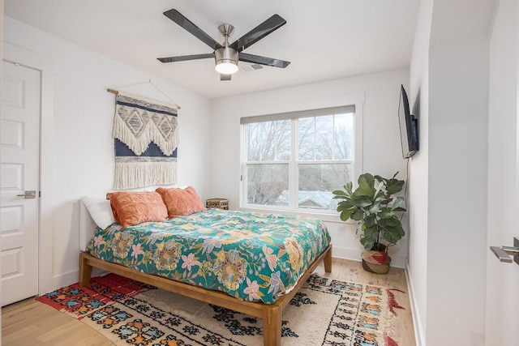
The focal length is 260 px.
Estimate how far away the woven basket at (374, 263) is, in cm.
319.7
